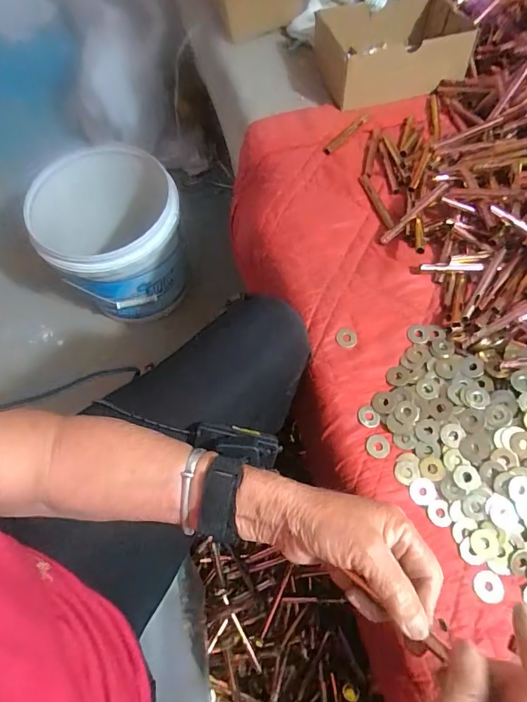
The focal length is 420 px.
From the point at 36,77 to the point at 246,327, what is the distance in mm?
1257

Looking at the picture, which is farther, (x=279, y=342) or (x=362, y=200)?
(x=362, y=200)

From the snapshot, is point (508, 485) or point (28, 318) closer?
point (508, 485)

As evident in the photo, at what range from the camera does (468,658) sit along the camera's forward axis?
236 millimetres

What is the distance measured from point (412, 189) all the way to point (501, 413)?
0.28 meters

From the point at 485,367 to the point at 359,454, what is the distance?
14.7 centimetres

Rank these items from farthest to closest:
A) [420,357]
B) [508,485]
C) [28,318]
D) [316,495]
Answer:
[28,318], [420,357], [508,485], [316,495]

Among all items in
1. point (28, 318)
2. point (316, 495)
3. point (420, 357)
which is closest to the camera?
point (316, 495)

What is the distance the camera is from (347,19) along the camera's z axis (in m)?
0.60

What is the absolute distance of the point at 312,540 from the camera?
0.918ft

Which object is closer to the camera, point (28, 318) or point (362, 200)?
point (362, 200)

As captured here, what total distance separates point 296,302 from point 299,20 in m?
0.47

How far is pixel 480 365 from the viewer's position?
0.40m

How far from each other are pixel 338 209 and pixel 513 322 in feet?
0.76

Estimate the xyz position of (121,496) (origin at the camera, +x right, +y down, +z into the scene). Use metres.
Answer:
(-0.107, 0.109, 0.314)

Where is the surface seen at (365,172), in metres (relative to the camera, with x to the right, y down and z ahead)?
(0.130, -0.227, 0.533)

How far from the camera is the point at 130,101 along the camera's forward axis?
108.2cm

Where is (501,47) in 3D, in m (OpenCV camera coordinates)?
(0.314, -0.400, 0.552)

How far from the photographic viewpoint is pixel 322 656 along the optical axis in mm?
547

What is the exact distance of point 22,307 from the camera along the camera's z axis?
0.98m

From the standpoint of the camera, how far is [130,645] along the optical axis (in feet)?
1.11

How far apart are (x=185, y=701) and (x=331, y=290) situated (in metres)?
0.43

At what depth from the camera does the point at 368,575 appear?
261 mm
